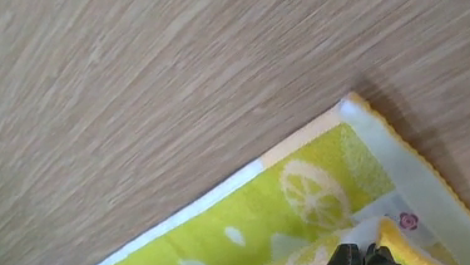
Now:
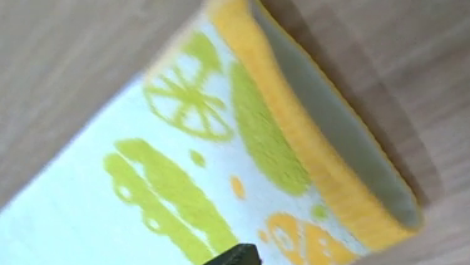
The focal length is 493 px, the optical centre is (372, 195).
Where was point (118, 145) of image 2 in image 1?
[227, 217]
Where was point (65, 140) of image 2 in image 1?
[173, 205]
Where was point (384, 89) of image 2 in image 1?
out of view
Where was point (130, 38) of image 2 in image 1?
[246, 130]
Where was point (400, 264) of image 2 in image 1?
out of view
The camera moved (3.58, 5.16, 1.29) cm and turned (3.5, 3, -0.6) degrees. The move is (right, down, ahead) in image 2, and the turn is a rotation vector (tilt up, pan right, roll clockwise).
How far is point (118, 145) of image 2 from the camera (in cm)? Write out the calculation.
Match in image 1: (227, 217)
Lens distortion: small
Without the rotation = (227, 217) rotated by (-3.5, -3, 0.6) degrees = (197, 246)
Shift in y = 246 - 145 = 101 px
Pixels from centre = 246 - 195 = 51 px
Depth = (focal length × move down - pixels from centre × move ahead) / shift = (493 × 5.16 - 51 × 1.29) / 101 = (2543.88 - 65.79) / 101 = 2478.09 / 101 = 24.5 cm
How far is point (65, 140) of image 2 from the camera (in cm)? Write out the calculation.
Match in image 1: (173, 205)
Lens distortion: small
Without the rotation = (173, 205) rotated by (-3.5, -3, 0.6) degrees = (141, 234)
Shift in y = 234 - 140 = 94 px
Pixels from centre = 234 - 195 = 39 px
Depth = (focal length × move down - pixels from centre × move ahead) / shift = (493 × 5.16 - 39 × 1.29) / 94 = (2543.88 - 50.31) / 94 = 2493.57 / 94 = 26.5 cm
